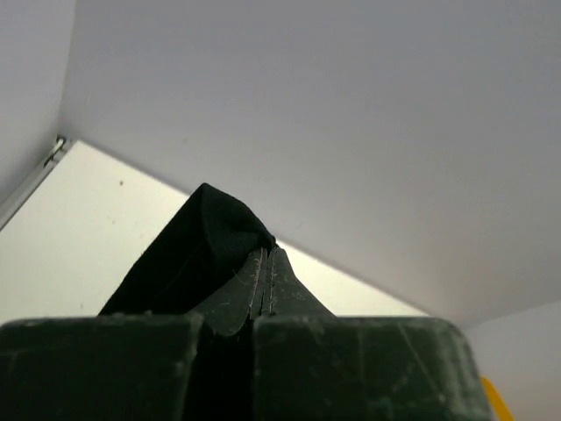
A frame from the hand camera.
Locate the cloth and estimate the distance from the camera (millimetres). (192, 254), 137mm
Is the gap between the camera and pixel (427, 82) smaller than 700mm? Yes or no? Yes.
